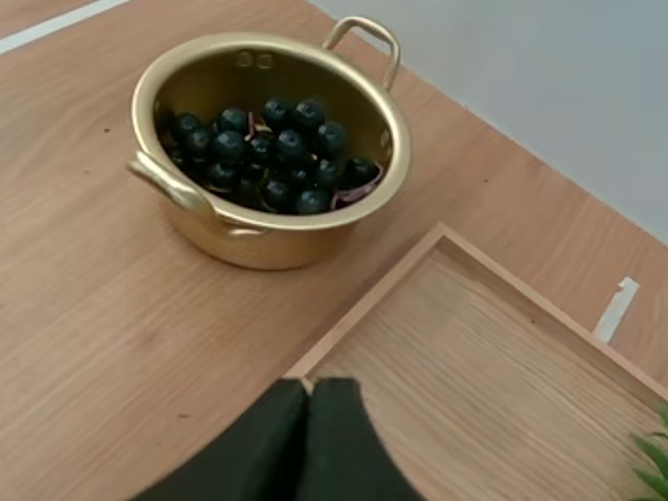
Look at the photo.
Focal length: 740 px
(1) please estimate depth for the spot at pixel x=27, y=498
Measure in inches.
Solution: 13.9 inches.
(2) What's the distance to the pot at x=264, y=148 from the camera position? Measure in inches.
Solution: 17.9 inches.
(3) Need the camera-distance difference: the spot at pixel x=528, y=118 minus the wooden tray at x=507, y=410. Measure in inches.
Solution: 5.7 inches.
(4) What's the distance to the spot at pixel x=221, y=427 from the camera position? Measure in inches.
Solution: 15.5 inches.
